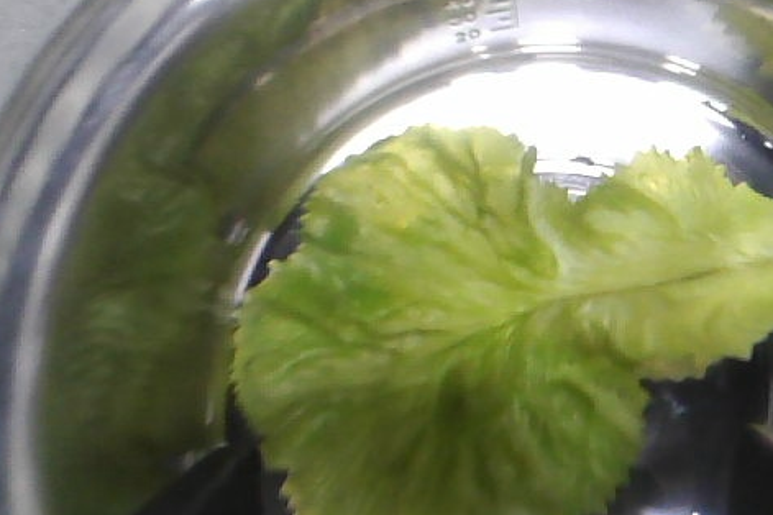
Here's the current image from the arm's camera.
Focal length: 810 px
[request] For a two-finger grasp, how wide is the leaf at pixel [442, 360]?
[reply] 14.3 cm
